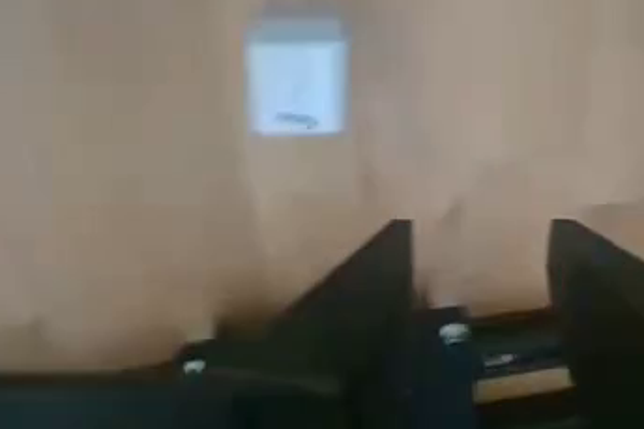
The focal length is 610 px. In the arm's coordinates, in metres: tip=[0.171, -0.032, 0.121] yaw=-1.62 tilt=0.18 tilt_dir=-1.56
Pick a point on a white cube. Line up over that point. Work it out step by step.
White cube: pixel (300, 83)
Where the gripper would land: (373, 72)
Offset right in the image ≈ -0.028 m
Offset up in the image ≈ 0.004 m
Image right, in the arm's axes = (cos(yaw), sin(yaw)) = (cos(-1.62), sin(-1.62)) = (-0.049, -0.999)
Image up, in the arm's axes = (-sin(yaw), cos(yaw)) = (0.999, -0.049)
Move = offset right * image right + offset up * image up = -0.028 * (-0.049, -0.999) + 0.004 * (0.999, -0.049) = (0.005, 0.028) m
Target = tip + move = (0.171, -0.032) + (0.005, 0.028) = (0.176, -0.004) m
Distance to move = sqrt(0.005^2 + 0.028^2) = 0.028 m
Lined up to begin with (within 0.02 m)? 0.028 >= 0.02, so no
